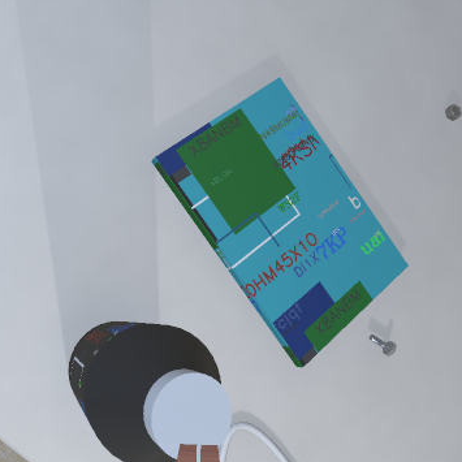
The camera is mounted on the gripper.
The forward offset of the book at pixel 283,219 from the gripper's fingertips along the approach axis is 26 cm.
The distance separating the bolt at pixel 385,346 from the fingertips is 31 cm.
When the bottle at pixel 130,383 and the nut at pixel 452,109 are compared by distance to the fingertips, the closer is the bottle.
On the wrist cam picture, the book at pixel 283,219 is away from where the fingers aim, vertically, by 4 cm up.
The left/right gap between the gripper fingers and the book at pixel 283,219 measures 6 cm to the right.
